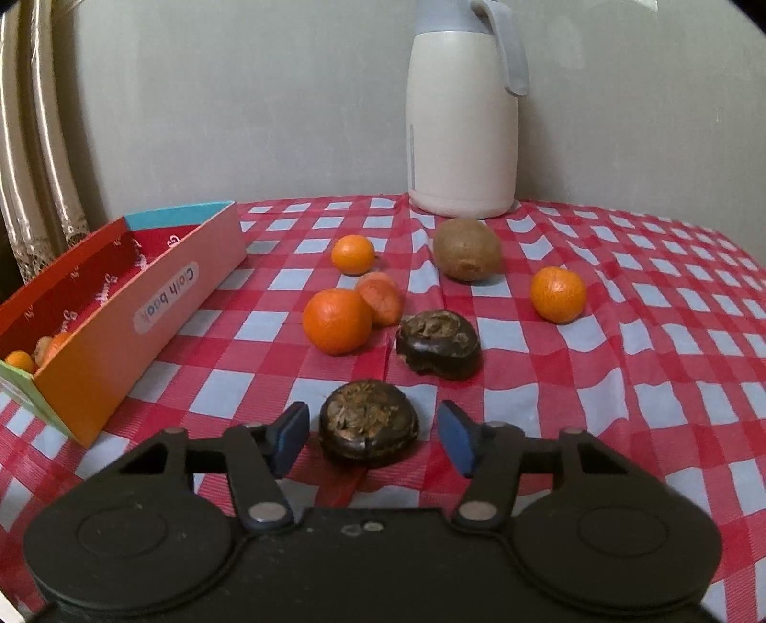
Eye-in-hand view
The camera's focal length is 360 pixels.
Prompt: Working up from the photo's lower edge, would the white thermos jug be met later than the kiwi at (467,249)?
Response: yes

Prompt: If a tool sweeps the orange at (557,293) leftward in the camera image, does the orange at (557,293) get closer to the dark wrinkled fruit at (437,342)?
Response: yes

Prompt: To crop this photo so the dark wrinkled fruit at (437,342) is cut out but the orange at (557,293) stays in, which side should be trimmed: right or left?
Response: left

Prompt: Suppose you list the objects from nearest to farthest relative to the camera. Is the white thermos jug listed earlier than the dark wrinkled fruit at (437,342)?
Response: no

